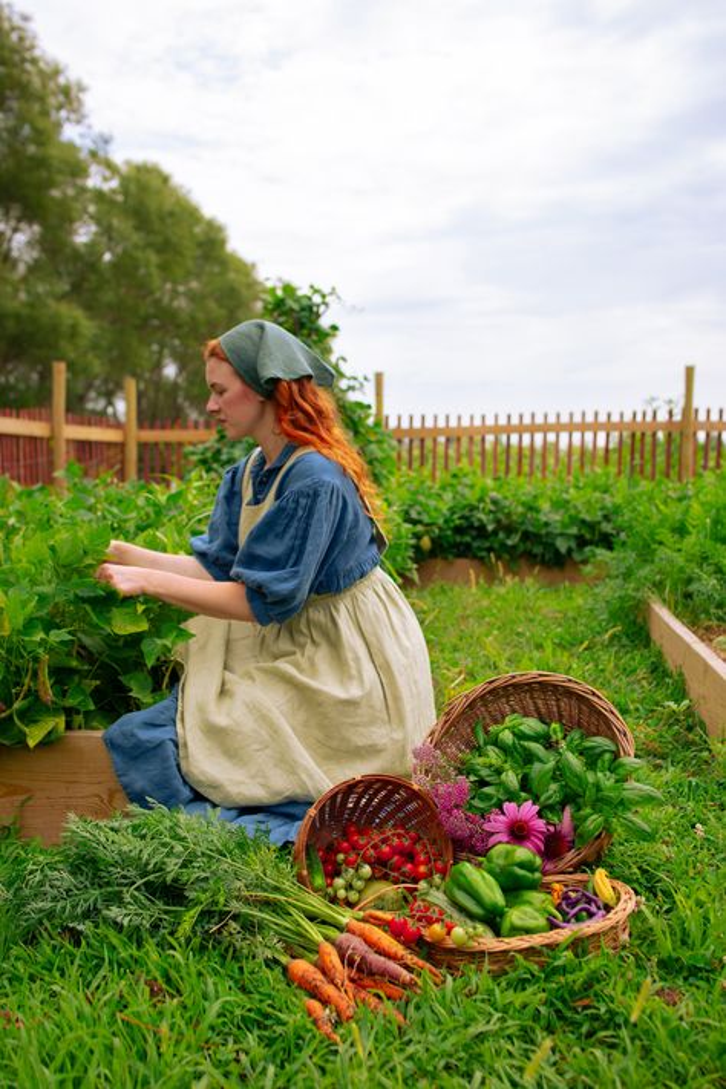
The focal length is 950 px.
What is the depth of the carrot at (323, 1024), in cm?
180.1
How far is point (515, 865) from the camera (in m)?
2.176
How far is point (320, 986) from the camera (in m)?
1.884
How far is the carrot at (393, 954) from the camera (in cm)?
196.3
